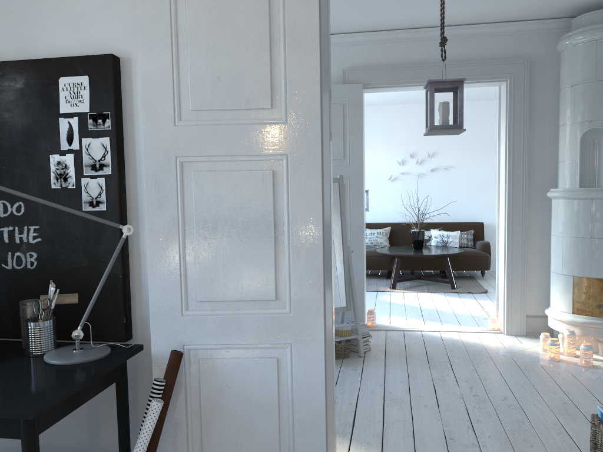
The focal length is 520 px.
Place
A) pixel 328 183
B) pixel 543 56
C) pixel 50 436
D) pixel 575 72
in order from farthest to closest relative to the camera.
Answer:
pixel 543 56 > pixel 575 72 > pixel 50 436 > pixel 328 183

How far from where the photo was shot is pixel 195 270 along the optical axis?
198cm

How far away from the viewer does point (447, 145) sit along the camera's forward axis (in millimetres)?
8654

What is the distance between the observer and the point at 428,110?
332cm

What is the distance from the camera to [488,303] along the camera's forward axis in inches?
245

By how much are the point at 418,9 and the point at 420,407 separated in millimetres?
3066

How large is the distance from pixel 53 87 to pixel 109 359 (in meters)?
1.12

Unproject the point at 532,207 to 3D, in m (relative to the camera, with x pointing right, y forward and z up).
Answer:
(2.11, 4.76, 0.26)

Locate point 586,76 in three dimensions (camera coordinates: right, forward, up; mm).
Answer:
(2255, 4135, 1258)

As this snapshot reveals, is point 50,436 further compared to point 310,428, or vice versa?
point 50,436

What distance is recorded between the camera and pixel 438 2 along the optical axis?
4.08 meters

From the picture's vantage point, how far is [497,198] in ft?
16.6

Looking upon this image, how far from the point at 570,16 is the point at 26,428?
4.94m

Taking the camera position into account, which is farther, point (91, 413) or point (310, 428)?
point (91, 413)

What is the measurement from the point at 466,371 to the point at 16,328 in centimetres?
300

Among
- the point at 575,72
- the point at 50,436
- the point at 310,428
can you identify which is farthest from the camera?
the point at 575,72

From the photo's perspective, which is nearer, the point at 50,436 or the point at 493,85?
the point at 50,436

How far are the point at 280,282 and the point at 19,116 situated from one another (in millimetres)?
1285

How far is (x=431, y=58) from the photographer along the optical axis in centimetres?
480

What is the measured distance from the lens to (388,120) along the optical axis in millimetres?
8780

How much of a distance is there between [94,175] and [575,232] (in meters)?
3.71

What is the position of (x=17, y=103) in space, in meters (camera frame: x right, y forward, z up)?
(-1.17, 2.15, 0.54)

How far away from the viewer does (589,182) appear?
14.0 ft
